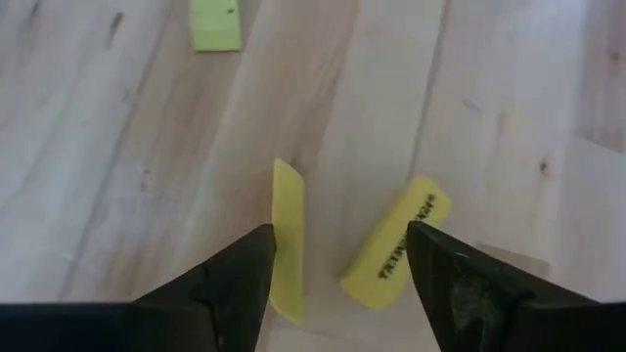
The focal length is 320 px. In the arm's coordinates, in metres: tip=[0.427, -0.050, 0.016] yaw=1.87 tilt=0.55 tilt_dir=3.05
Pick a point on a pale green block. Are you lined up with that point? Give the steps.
Pale green block: at (213, 19)
Going straight down, the gripper lands at: (324, 233)
Gap right in the picture ≈ -0.049 m
Gap up in the picture ≈ 0.088 m
Picture right, in the arm's axes = (cos(yaw), sin(yaw)) = (cos(1.87), sin(1.87)) = (-0.295, 0.956)
Picture up, in the arm's axes = (-sin(yaw), cos(yaw)) = (-0.956, -0.295)
Move = gap right × picture right + gap up × picture up = -0.049 × (-0.295, 0.956) + 0.088 × (-0.956, -0.295) = (-0.070, -0.073) m
Goal = tip + move = (0.427, -0.050) + (-0.070, -0.073) = (0.357, -0.123) m
Distance to move = √((-0.070)² + (-0.073)²) = 0.101 m
Lined up (within 0.02 m)? 0.101 ≥ 0.02, so no
